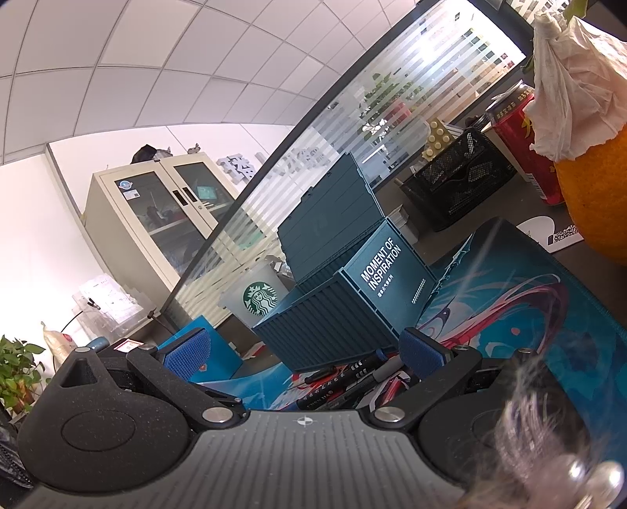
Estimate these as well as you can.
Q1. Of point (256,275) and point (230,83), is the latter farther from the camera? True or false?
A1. True.

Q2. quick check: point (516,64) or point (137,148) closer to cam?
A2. Point (516,64).

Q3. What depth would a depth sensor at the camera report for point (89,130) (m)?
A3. 1.68 meters.

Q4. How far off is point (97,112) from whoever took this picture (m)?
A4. 1.61 meters.

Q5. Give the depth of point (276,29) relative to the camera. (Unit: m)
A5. 2.22 meters.

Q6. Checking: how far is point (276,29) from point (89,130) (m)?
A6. 1.97 meters.

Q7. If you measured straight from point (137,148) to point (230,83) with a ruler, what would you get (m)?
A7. 1.21 meters.

